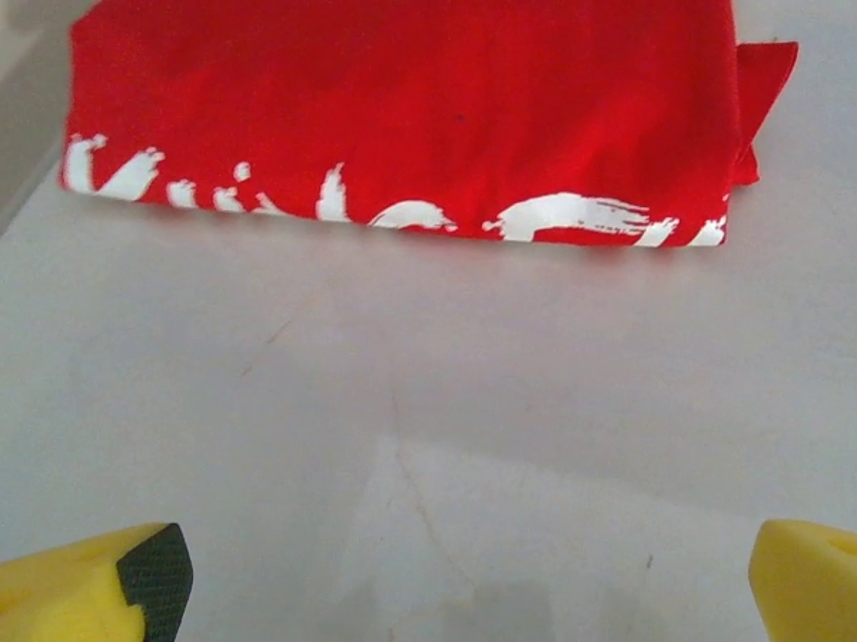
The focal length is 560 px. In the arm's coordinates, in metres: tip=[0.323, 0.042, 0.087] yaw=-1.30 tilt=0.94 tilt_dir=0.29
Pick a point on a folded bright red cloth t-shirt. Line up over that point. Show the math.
Folded bright red cloth t-shirt: pixel (402, 116)
Going straight down, the gripper lands at: (477, 586)
Offset right in the picture ≈ -0.021 m
Offset up in the picture ≈ 0.145 m
Picture right, in the arm's axes = (cos(yaw), sin(yaw)) = (cos(-1.30), sin(-1.30)) = (0.267, -0.964)
Picture up, in the arm's axes = (-sin(yaw), cos(yaw)) = (0.964, 0.267)
Move = offset right * picture right + offset up * picture up = -0.021 * (0.267, -0.964) + 0.145 * (0.964, 0.267) = (0.134, 0.059) m
New position = tip + move = (0.323, 0.042) + (0.134, 0.059) = (0.457, 0.101) m
Length of the move = sqrt(0.134^2 + 0.059^2) = 0.146 m
Lined up already (within 0.02 m)? 0.146 >= 0.02, so no
